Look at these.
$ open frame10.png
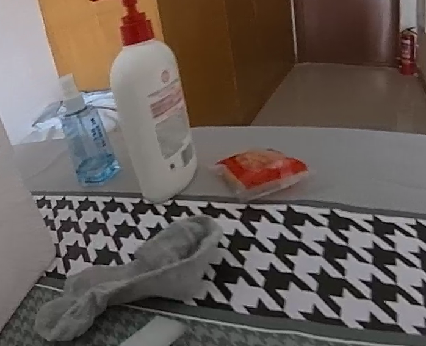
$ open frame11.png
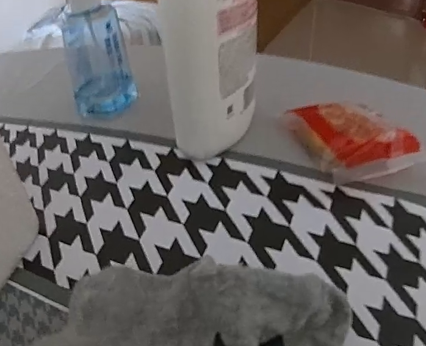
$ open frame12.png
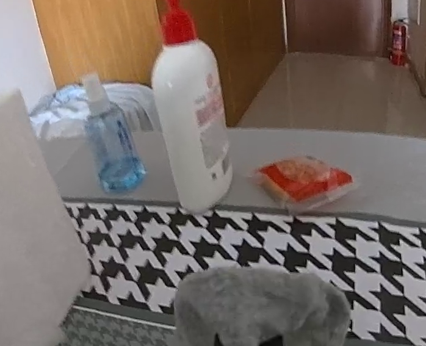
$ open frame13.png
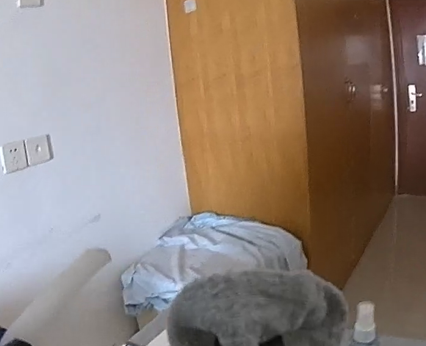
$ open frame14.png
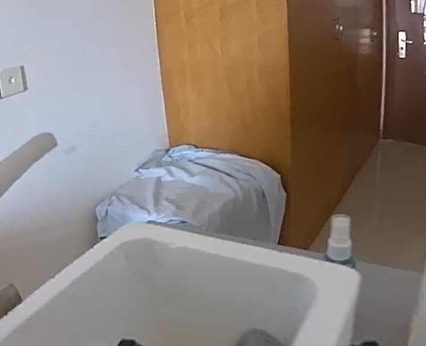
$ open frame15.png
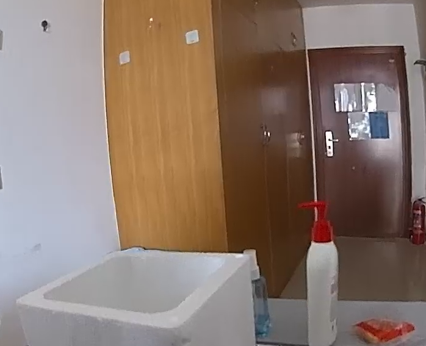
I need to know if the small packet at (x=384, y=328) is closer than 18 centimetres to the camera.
No

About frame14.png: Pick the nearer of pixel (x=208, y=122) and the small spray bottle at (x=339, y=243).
The small spray bottle at (x=339, y=243)

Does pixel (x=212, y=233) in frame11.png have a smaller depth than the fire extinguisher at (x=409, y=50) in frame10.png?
Yes

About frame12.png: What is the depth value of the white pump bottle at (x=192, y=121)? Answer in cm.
28.9 centimetres

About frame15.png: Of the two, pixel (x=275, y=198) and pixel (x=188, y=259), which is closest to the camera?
Pixel (x=188, y=259)

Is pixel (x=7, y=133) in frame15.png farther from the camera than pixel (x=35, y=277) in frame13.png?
Yes

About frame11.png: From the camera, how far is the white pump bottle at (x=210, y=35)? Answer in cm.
18.3 centimetres

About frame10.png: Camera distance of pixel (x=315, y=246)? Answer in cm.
26.0 centimetres

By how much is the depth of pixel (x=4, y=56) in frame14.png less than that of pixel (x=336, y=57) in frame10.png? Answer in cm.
249.9 centimetres

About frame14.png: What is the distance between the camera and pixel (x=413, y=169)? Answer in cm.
274.9 centimetres

